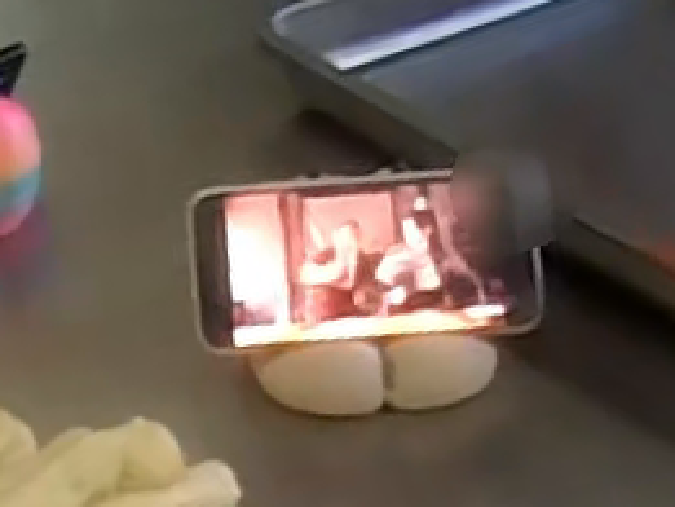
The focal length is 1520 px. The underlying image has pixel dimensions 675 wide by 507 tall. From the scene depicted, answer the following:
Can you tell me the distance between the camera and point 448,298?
2.268ft

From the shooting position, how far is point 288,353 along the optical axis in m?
0.679

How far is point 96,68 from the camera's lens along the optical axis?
1854 mm

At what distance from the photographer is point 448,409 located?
0.692 m

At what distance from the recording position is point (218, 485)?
23.96 inches

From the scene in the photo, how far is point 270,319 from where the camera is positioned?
67.6cm

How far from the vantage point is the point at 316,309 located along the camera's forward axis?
680mm
